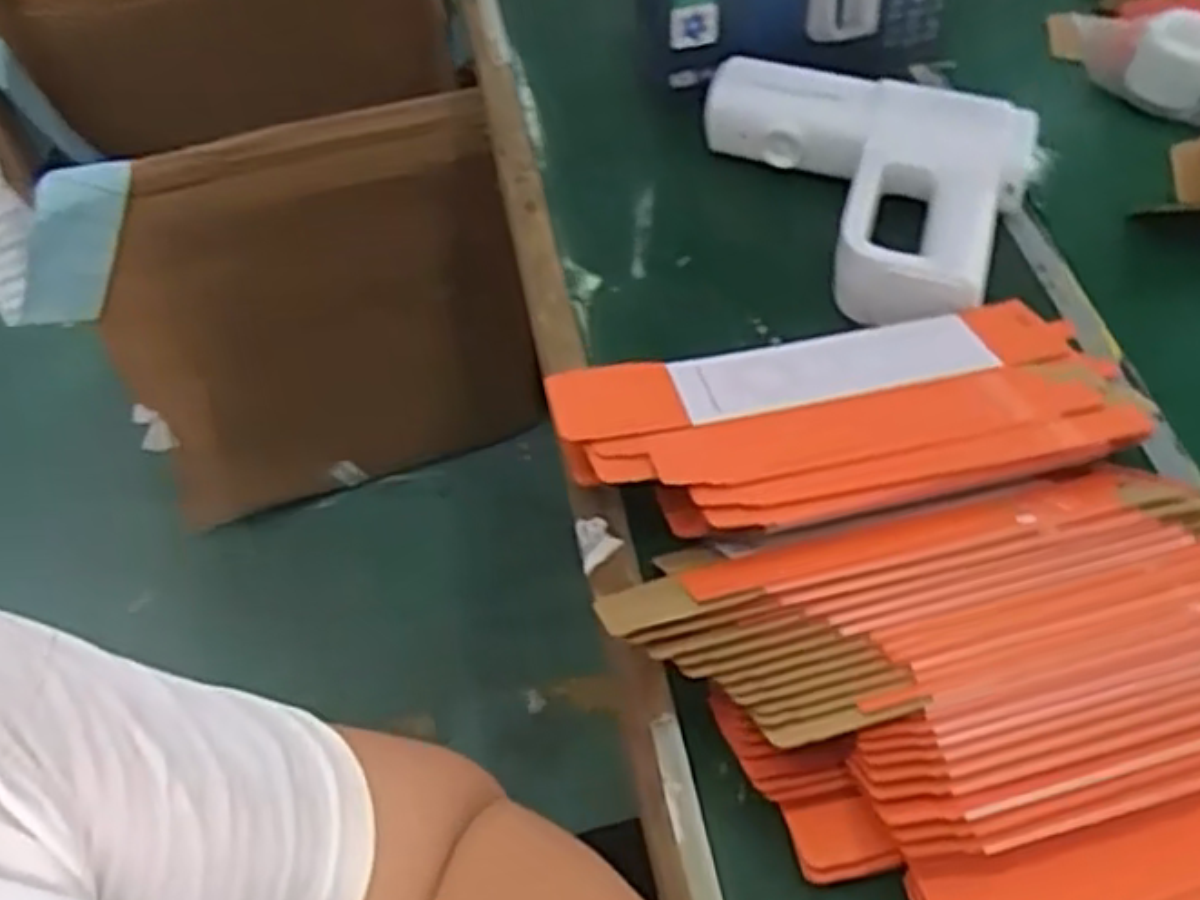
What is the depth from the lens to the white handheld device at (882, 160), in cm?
73.1
